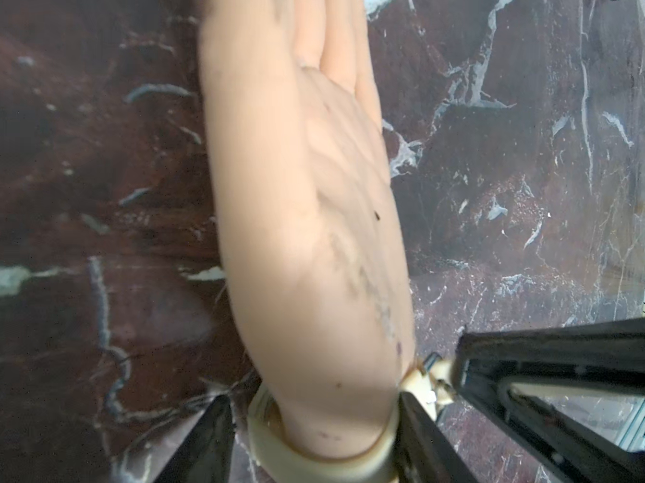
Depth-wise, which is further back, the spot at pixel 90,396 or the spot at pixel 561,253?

spot at pixel 561,253

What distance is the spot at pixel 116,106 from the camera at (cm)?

8.0

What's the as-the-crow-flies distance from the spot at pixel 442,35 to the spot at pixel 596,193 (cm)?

27.8

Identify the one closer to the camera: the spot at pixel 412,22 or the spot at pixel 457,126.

spot at pixel 412,22

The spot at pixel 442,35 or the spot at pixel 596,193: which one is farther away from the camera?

spot at pixel 596,193

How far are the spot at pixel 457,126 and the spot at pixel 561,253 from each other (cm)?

18.1

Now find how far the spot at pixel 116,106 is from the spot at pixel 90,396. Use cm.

7.2

